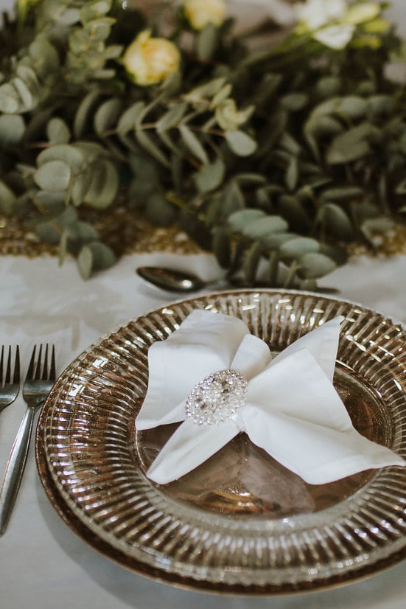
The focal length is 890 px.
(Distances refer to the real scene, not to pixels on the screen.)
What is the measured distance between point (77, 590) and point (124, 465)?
0.08 meters

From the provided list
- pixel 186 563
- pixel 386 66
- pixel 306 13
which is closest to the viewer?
pixel 186 563

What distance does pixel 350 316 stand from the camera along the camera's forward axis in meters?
0.72

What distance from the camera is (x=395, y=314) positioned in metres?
0.81

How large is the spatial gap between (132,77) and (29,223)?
186 mm

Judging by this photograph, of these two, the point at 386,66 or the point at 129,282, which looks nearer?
the point at 129,282

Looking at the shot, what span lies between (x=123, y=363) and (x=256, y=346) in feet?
0.34

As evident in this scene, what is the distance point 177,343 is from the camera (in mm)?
660

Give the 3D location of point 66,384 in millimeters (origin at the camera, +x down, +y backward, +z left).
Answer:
(58, -660, 99)

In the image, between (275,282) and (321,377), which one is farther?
(275,282)

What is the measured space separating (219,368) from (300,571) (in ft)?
0.57

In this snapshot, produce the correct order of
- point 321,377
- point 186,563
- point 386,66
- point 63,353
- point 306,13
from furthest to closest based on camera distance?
point 386,66
point 306,13
point 63,353
point 321,377
point 186,563

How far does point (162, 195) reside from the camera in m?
0.94

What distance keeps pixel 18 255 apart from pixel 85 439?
359mm

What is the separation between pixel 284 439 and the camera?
589 millimetres

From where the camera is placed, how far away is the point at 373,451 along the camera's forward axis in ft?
1.87

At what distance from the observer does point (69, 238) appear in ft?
2.90

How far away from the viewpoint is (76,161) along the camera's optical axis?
2.84 feet

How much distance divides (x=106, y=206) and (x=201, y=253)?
0.11 metres

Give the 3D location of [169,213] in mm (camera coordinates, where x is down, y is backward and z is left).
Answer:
(-96, -931, 35)

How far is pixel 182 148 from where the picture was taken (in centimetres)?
92

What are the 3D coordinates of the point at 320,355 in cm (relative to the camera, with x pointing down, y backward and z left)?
(4, -64, -9)

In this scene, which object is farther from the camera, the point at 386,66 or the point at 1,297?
the point at 386,66
